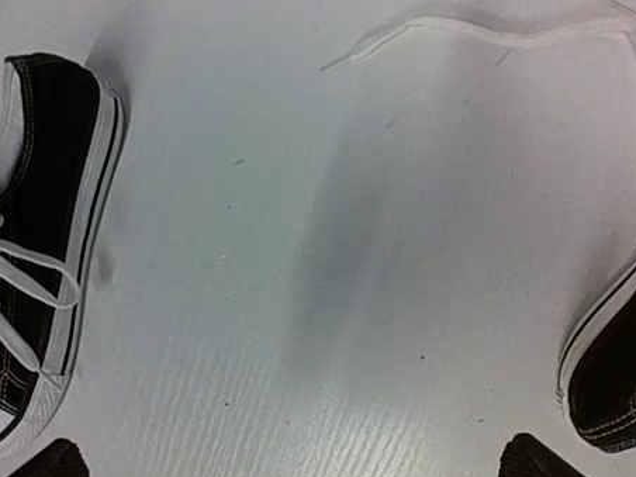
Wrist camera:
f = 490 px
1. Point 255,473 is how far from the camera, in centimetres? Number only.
22.7
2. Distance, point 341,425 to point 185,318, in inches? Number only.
3.8
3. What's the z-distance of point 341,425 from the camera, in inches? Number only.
8.7
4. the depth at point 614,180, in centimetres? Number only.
20.7
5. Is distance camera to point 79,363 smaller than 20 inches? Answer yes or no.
Yes
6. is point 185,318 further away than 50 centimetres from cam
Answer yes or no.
No
